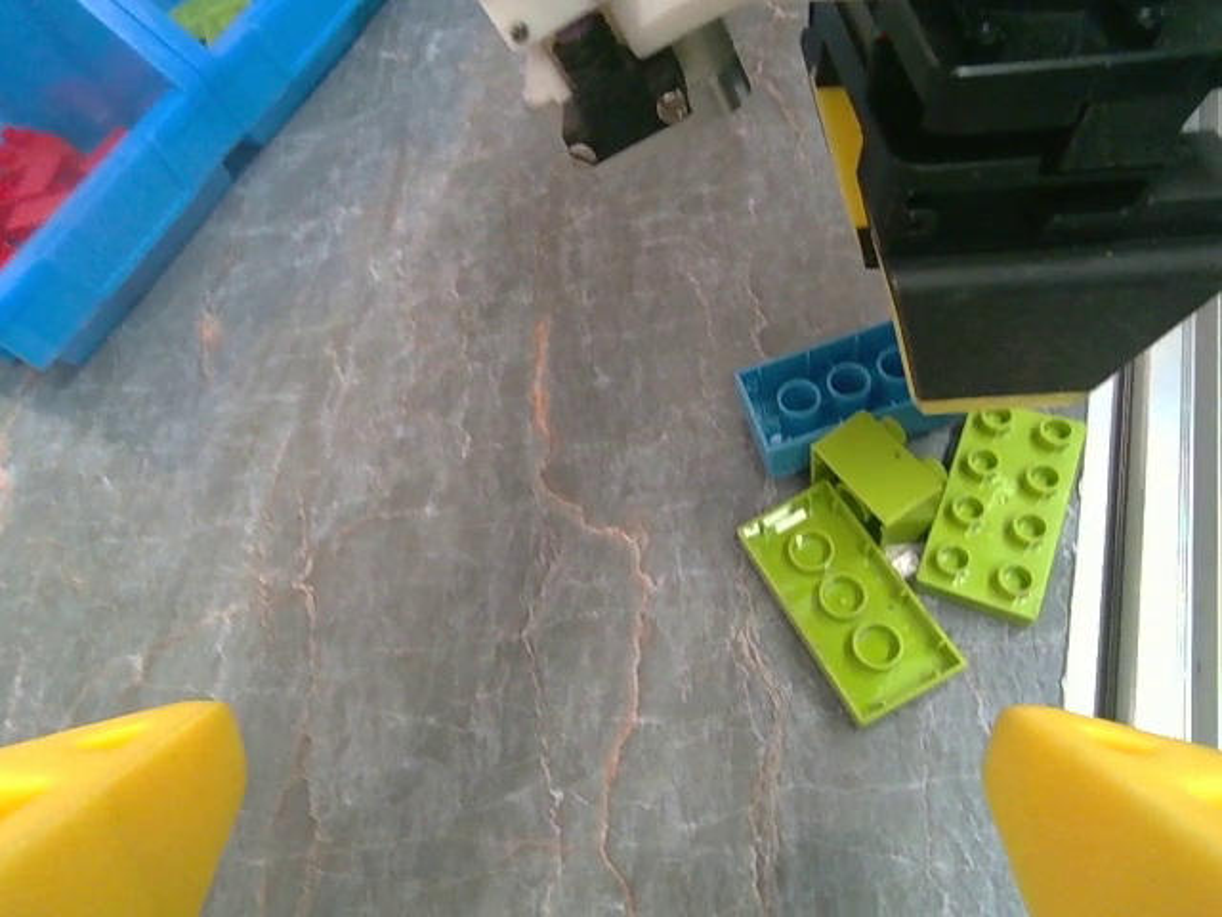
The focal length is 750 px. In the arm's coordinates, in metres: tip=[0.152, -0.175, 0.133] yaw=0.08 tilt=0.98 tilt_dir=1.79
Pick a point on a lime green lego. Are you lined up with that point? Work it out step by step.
Lime green lego: at (867, 629)
Going straight down, the gripper lands at: (716, 815)
Error right in the image ≈ 0.046 m
Error up in the image ≈ 0.045 m
Image right, in the arm's axes = (cos(yaw), sin(yaw)) = (cos(0.08), sin(0.08)) = (0.997, 0.080)
Image up, in the arm's axes = (-sin(yaw), cos(yaw)) = (-0.080, 0.997)
Move = error right × image right + error up × image up = 0.046 × (0.997, 0.080) + 0.045 × (-0.080, 0.997) = (0.042, 0.049) m
New position = tip + move = (0.152, -0.175) + (0.042, 0.049) = (0.194, -0.126) m
Length of the move = √(0.042² + 0.049²) = 0.065 m
Lined up (within 0.02 m)? 0.065 ≥ 0.02, so no
